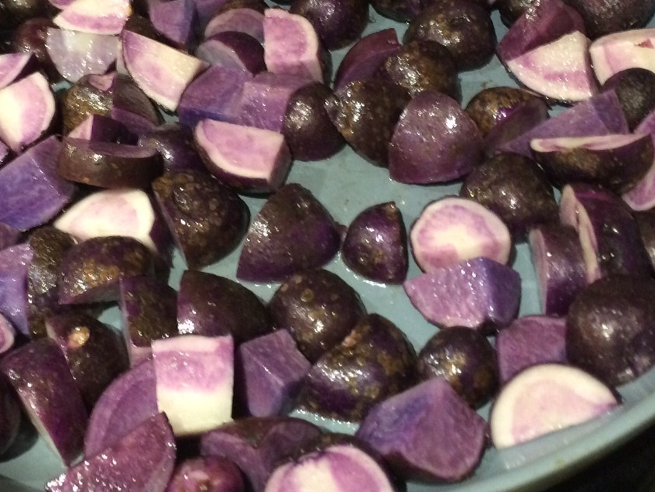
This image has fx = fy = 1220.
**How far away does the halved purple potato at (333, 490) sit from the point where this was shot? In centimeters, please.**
Roughly 30.9 centimeters.

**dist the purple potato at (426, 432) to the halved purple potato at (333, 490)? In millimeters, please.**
Somewhere around 31 millimeters.

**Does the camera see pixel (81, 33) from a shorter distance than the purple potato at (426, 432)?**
no

